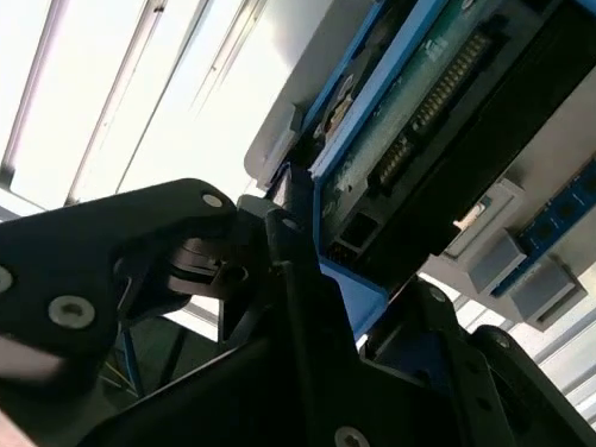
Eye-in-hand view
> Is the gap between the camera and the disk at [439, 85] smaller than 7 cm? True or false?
false
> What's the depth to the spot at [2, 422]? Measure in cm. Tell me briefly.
Close to 6.3 cm.
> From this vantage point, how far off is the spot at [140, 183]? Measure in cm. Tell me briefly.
About 27.9 cm from the camera.
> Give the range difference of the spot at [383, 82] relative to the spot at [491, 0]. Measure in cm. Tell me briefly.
About 3.9 cm further away.
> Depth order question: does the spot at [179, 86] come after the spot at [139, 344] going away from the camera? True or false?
false
